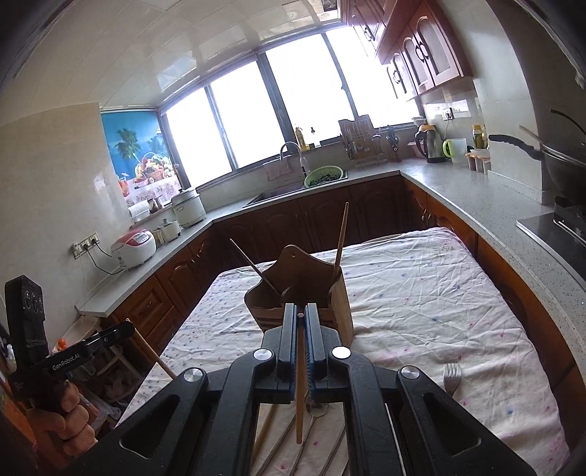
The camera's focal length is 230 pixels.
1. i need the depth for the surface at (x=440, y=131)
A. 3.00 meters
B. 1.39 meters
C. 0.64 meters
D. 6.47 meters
B
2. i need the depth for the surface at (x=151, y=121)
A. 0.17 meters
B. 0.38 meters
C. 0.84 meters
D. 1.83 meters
D
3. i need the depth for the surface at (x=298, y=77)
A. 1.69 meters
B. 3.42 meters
A
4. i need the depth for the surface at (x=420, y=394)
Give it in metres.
0.05 meters.
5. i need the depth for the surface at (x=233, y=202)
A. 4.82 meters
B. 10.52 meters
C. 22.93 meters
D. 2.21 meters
D
